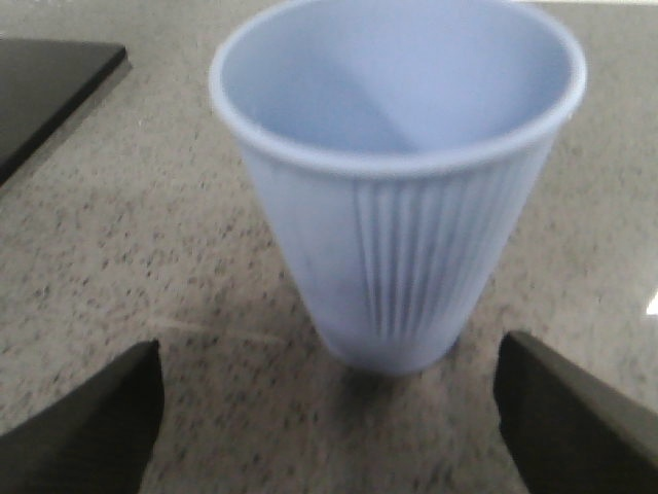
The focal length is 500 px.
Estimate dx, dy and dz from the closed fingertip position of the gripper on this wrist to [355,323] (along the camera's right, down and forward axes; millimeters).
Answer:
(6, -7, 25)

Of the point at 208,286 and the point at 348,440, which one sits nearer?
the point at 348,440

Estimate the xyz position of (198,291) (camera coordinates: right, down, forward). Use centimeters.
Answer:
(-5.5, 2.2, 20.6)

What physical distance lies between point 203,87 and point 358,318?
0.751 ft

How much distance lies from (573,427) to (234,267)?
154mm

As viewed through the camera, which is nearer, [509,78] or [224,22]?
[509,78]

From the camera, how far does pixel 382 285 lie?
0.401 feet

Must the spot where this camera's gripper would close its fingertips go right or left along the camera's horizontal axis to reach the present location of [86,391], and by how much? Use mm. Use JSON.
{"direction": "left", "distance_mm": 44}

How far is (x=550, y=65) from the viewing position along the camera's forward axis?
11.5 cm

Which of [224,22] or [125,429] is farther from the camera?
[224,22]

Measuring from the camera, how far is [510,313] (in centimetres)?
18.9

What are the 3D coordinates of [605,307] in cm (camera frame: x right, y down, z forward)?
(10.1, 2.6, 18.8)

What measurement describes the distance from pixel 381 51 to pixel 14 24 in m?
0.382

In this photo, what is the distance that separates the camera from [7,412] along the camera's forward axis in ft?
0.577

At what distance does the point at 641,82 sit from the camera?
0.936 ft

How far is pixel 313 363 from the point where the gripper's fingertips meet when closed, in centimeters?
6.4

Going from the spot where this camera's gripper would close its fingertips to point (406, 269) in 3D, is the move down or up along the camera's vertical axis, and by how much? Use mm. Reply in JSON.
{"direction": "up", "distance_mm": 24}

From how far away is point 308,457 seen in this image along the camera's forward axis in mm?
157

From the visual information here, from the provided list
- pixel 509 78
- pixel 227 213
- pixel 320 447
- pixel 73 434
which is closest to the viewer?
pixel 73 434

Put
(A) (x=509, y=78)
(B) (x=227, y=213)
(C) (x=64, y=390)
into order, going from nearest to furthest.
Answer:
(A) (x=509, y=78)
(C) (x=64, y=390)
(B) (x=227, y=213)

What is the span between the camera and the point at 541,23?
0.120 metres

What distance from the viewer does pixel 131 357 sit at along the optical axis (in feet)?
0.338

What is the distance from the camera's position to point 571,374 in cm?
9.3

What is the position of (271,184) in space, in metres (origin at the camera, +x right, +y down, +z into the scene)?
(-0.013, -0.011, 0.104)

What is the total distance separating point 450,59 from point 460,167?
0.068 metres

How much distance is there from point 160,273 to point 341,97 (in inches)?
4.43

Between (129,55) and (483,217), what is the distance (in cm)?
32.3
